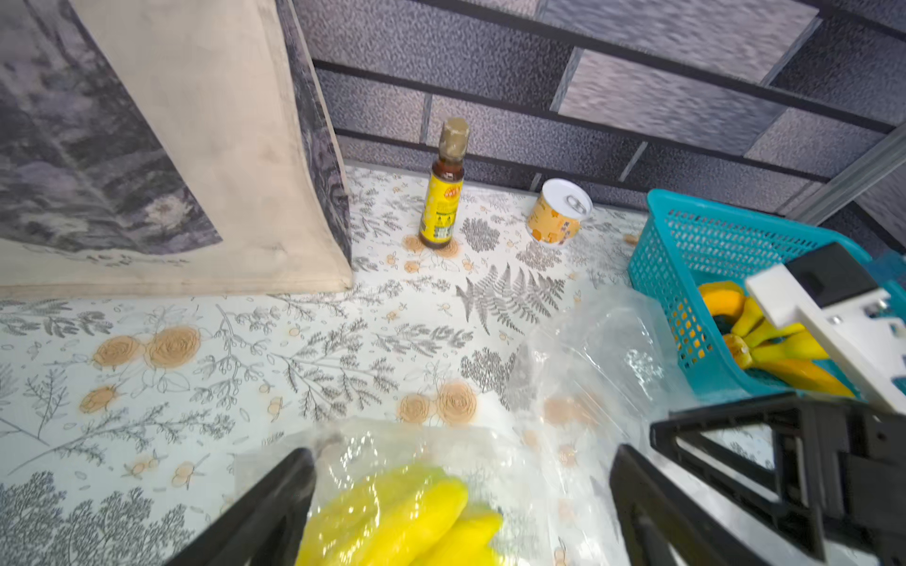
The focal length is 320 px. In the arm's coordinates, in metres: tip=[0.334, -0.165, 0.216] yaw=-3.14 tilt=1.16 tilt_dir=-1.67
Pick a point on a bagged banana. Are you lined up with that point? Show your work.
Bagged banana: at (392, 510)
Spot straight below the gripper: (408, 510)
Offset right in the image ≈ -0.009 m
Offset up in the image ≈ 0.001 m
Image right, in the arm's axes = (cos(yaw), sin(yaw)) = (cos(-3.14), sin(-3.14)) = (-1.000, -0.002)
Image up, in the arm's axes = (-sin(yaw), cos(yaw)) = (0.002, -1.000)
Move = offset right * image right + offset up * image up = -0.009 * (-1.000, -0.002) + 0.001 * (0.002, -1.000) = (0.009, -0.001) m
Target = tip + move = (0.334, -0.165) + (0.009, -0.001) = (0.343, -0.166) m
Distance to move = sqrt(0.009^2 + (-0.001)^2) = 0.009 m
Lined up (within 0.02 m)? 0.009 < 0.02, so yes
